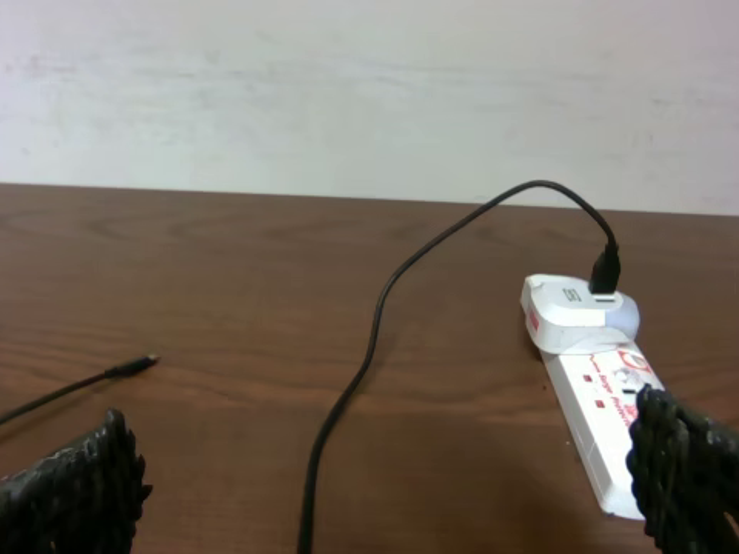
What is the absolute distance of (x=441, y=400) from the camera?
0.33 meters

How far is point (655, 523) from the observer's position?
0.297ft

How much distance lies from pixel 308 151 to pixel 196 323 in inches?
10.98

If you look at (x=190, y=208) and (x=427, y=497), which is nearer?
(x=427, y=497)

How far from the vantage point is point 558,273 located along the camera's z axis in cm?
47.7

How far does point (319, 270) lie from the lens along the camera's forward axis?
47.4cm

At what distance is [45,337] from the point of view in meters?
0.38

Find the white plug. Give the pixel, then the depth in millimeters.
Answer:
(576, 305), 329 millimeters

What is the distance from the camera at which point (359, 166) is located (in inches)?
23.65

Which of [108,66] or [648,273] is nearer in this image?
[648,273]

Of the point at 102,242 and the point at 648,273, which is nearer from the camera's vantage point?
the point at 648,273

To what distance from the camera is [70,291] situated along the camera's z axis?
0.43 m

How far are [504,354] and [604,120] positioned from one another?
339 millimetres

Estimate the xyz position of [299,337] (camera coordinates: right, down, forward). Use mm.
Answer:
(-54, 47, 386)

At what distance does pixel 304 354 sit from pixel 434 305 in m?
0.12

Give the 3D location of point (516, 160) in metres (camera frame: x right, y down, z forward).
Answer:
(0.173, -0.137, 0.587)

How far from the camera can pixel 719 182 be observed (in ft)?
1.92

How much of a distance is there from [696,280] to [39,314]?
58.4cm
